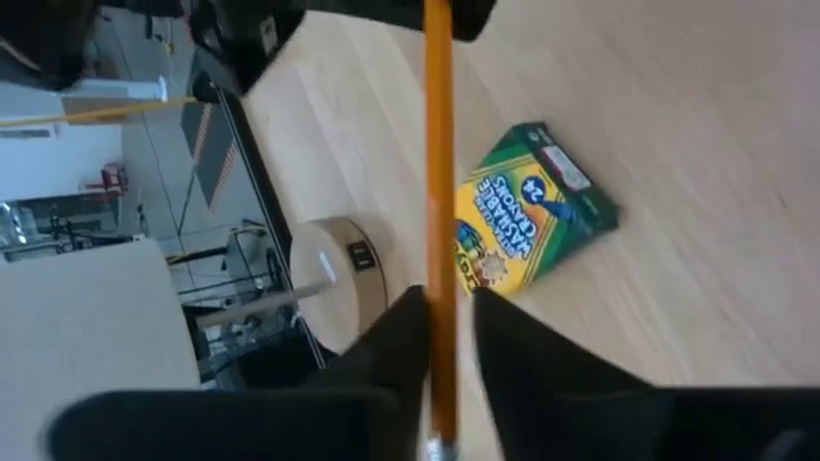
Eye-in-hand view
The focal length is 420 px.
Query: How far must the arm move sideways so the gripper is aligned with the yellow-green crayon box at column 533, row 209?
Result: Looks like 5.6cm right.
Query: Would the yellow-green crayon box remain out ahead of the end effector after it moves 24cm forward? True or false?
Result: false
